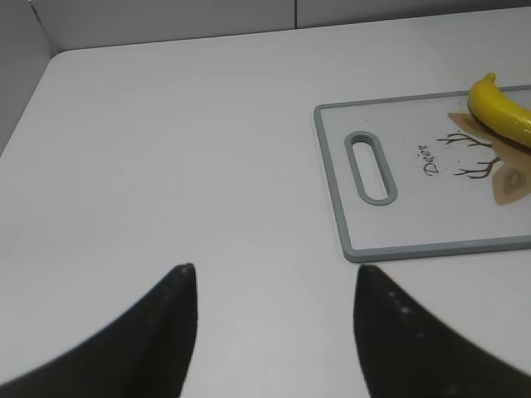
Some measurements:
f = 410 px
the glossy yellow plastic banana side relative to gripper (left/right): Right
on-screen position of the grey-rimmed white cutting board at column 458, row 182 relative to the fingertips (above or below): Above
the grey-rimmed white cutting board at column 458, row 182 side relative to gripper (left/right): Right
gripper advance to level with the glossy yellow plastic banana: 344 mm
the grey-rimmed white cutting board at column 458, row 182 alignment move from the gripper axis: Right by 194 mm, then down by 72 mm
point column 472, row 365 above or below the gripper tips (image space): Below
